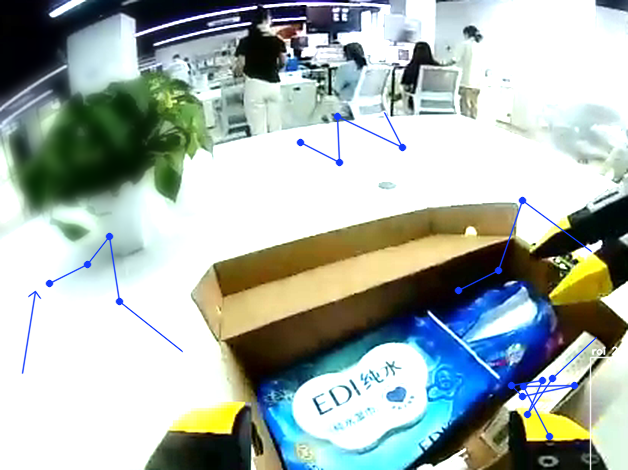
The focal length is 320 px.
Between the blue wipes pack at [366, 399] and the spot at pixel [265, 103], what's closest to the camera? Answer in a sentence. Of the two, the blue wipes pack at [366, 399] and the spot at pixel [265, 103], the one nearest the camera is the blue wipes pack at [366, 399].
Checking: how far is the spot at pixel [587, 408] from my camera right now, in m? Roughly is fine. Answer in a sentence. Relative to the camera, the spot at pixel [587, 408] sits at a depth of 0.18 metres.
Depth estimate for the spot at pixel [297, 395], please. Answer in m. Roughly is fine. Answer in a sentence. The photo places the spot at pixel [297, 395] at a depth of 0.23 metres.
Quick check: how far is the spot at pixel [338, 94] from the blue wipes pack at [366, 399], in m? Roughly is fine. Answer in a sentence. A straight line from the spot at pixel [338, 94] to the blue wipes pack at [366, 399] would be 2.87 metres long.
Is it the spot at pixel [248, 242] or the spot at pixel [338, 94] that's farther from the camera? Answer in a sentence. As for the spot at pixel [248, 242] and the spot at pixel [338, 94], the farther away is the spot at pixel [338, 94].
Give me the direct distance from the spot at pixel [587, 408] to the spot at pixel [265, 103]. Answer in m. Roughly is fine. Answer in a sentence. A string stretched from the spot at pixel [587, 408] to the spot at pixel [265, 103] would measure 2.84 metres.
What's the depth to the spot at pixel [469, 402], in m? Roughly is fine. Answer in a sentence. Relative to the camera, the spot at pixel [469, 402] sits at a depth of 0.19 metres.
